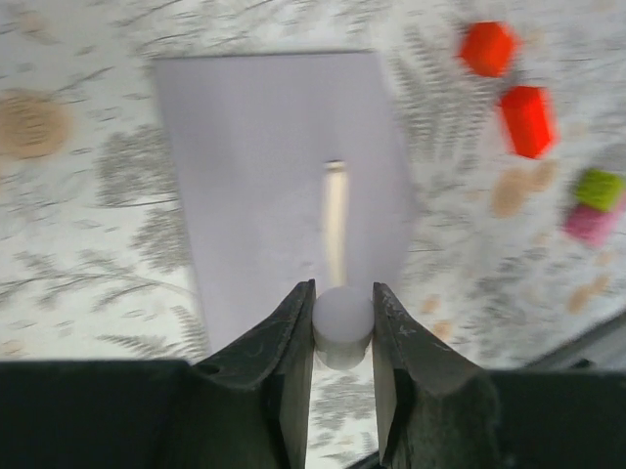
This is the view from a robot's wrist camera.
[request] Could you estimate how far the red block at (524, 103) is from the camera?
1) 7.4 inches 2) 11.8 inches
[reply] 2) 11.8 inches
